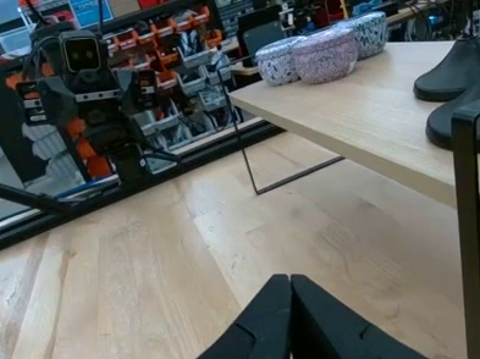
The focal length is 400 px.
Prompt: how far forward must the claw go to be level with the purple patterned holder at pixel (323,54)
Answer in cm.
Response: approx. 31.7cm

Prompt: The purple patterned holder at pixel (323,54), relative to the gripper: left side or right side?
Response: right

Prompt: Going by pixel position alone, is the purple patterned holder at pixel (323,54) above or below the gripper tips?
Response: above

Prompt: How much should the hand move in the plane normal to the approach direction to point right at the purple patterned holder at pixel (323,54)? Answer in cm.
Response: 5.9cm right, 7.4cm up

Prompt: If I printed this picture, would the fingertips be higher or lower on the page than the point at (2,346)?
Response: higher

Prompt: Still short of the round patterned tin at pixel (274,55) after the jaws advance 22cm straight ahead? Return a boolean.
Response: true

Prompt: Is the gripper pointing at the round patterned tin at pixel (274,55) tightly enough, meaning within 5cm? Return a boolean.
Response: false

